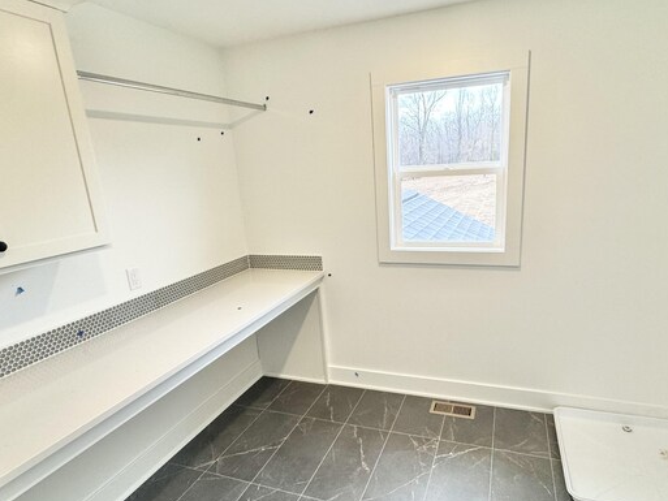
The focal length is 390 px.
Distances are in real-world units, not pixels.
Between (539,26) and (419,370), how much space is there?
206 centimetres

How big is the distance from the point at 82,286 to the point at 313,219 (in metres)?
1.30

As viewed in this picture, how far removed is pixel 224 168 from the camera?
2.65 m

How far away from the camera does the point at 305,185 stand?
2.56 meters

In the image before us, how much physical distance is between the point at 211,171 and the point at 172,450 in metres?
1.66

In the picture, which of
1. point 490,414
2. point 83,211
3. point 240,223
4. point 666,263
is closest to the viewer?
point 83,211

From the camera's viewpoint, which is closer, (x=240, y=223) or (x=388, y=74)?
(x=388, y=74)

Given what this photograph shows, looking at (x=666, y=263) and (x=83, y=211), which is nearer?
(x=83, y=211)

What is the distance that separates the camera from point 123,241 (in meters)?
2.03

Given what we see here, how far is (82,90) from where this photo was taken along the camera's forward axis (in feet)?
6.02

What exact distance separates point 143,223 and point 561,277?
2272 mm

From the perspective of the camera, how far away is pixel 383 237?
2420mm

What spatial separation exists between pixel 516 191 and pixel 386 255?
84cm

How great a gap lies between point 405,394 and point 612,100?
2.06m

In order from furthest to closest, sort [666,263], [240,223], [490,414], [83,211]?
[240,223] → [490,414] → [666,263] → [83,211]

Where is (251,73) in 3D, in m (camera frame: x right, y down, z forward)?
(-0.50, -1.10, 2.55)

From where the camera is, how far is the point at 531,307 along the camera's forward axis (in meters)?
2.17

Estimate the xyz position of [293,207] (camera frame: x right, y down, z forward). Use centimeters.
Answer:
(-26, -28, 264)

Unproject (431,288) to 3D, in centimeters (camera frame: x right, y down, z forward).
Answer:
(62, 24, 239)

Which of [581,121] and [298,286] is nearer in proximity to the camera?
[581,121]

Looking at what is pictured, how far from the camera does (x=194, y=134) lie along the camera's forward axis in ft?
7.96

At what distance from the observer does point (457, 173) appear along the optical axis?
7.36ft

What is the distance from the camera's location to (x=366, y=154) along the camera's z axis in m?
2.36
